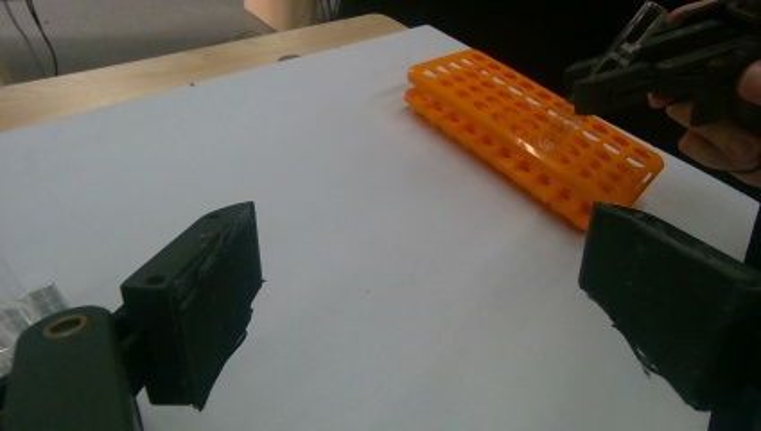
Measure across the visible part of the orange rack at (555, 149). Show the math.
True size ≈ 24.0 cm
Opposite edges: (433, 60), (632, 201)
Size in pixels = √((632 − 433)² + (201 − 60)²) = 244 px
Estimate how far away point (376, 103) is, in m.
0.432
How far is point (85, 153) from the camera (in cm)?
29.8
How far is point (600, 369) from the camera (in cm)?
25.7
